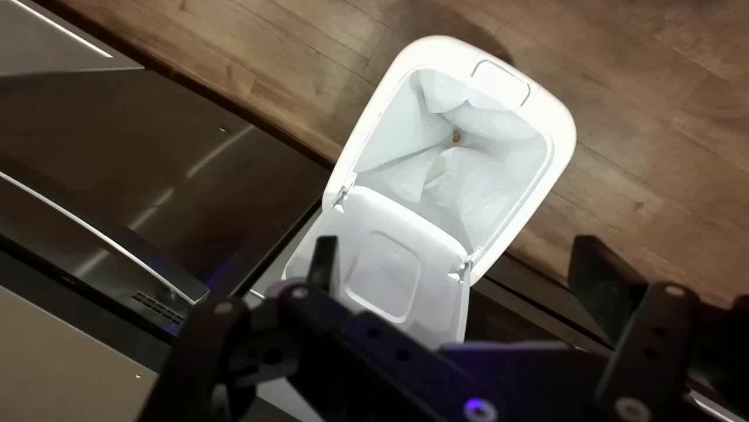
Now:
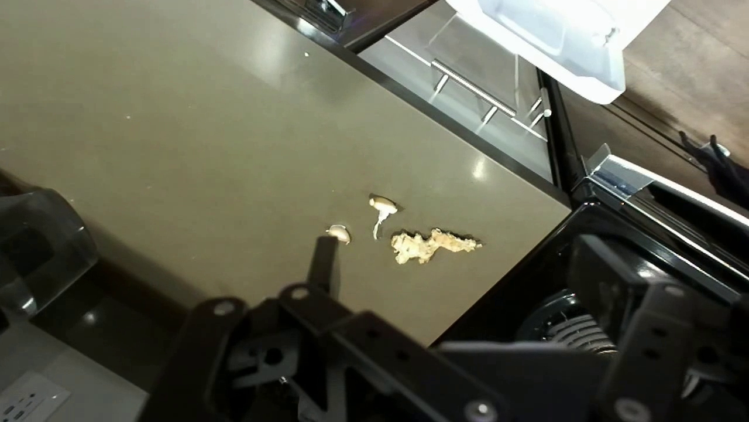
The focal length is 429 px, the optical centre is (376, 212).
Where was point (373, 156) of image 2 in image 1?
out of view
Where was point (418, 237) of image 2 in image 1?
out of view
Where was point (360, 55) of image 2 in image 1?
hidden
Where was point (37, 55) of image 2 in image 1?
out of view
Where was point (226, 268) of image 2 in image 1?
out of view
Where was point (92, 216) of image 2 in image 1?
out of view
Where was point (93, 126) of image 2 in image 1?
out of view
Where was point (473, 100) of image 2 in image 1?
hidden
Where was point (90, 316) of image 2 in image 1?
out of view
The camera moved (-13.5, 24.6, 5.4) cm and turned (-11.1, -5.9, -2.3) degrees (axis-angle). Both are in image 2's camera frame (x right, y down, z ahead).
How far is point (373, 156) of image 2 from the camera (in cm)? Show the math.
In image 1: out of view, so can't triangulate
Estimated depth: about 50.2 cm
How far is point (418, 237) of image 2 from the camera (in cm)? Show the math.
In image 1: out of view, so can't triangulate
Estimated depth: about 53.5 cm
